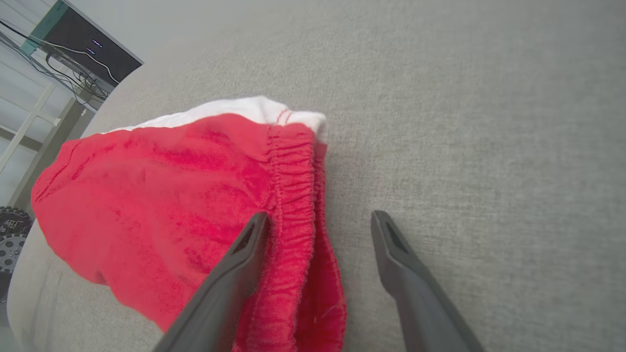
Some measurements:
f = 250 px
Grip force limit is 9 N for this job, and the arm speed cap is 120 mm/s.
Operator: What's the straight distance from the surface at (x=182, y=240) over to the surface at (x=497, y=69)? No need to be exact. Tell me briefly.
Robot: Somewhere around 0.18 meters.
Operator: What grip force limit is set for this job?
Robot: The grip force limit is 9 N.
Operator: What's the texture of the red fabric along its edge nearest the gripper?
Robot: gathered and ribbed
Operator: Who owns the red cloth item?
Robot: can't tell from the photo
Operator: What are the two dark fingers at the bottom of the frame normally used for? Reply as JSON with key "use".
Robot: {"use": "gripping and picking up objects"}
